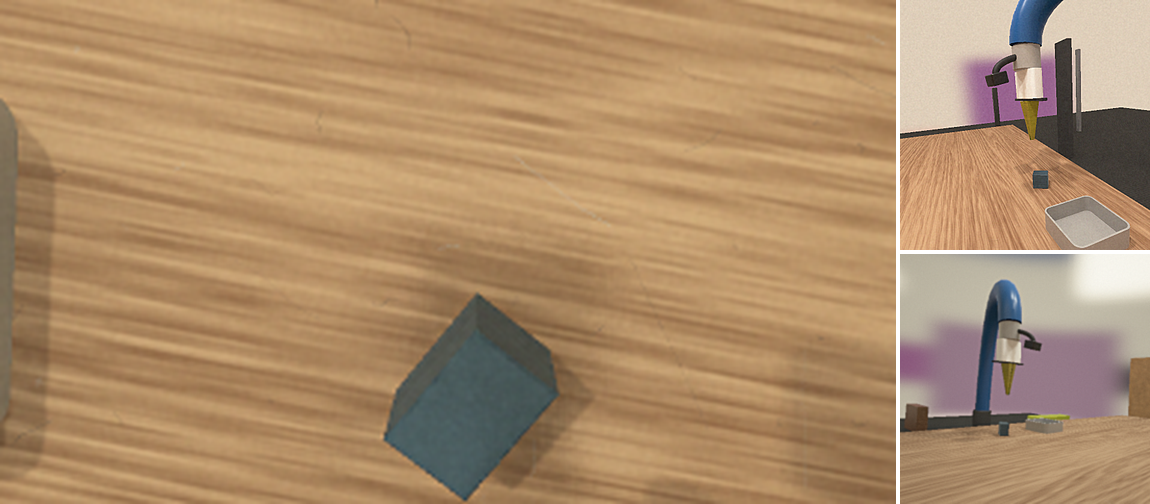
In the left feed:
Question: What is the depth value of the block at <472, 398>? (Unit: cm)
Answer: 22.4 cm.

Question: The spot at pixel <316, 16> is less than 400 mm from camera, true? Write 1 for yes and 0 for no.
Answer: 1

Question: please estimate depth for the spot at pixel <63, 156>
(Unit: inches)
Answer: 9.9 in.

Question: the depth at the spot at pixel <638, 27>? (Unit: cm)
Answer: 23.8 cm.

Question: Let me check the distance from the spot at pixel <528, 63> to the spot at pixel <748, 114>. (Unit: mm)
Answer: 59 mm.

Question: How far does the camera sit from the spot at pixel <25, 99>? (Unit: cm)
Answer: 24.9 cm.

